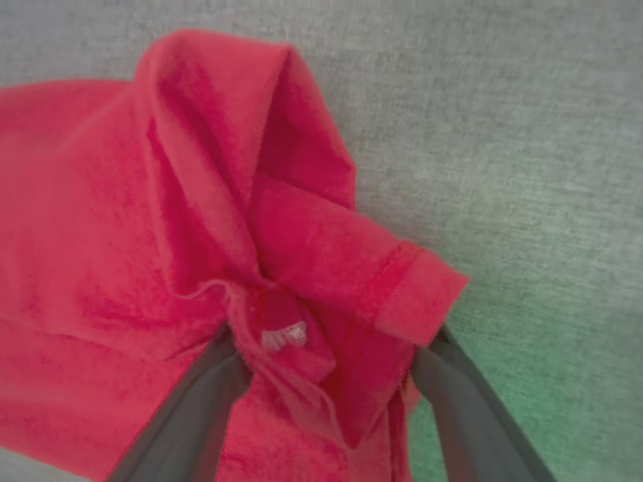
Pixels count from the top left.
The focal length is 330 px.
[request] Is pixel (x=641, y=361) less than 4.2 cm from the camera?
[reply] no
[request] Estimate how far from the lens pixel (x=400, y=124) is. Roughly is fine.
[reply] Looking through the camera, pixel (x=400, y=124) is about 9 cm away.
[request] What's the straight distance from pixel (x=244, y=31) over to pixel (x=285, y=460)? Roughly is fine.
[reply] The distance of pixel (x=244, y=31) from pixel (x=285, y=460) is about 13 cm.
